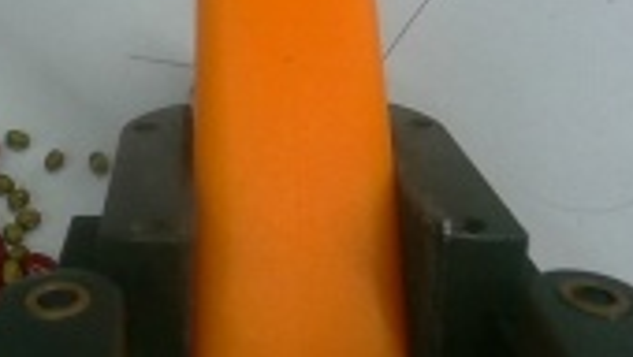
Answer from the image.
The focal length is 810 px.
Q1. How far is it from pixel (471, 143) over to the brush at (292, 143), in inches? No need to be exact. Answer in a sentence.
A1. Measured in 3D, the distance from pixel (471, 143) to the brush at (292, 143) is 5 in.

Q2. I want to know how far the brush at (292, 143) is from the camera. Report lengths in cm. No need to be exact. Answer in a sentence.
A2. The distance from the camera to the brush at (292, 143) is 9 cm.

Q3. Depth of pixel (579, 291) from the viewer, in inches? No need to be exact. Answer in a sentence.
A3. The range from the camera to pixel (579, 291) is 3 in.

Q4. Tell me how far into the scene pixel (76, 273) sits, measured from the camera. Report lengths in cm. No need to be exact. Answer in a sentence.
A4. From where the picture was taken, pixel (76, 273) is about 7 cm away.

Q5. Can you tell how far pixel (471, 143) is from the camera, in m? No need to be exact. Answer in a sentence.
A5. Seen from the camera, pixel (471, 143) lies at a depth of 0.20 m.

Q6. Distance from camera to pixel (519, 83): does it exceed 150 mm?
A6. Yes.

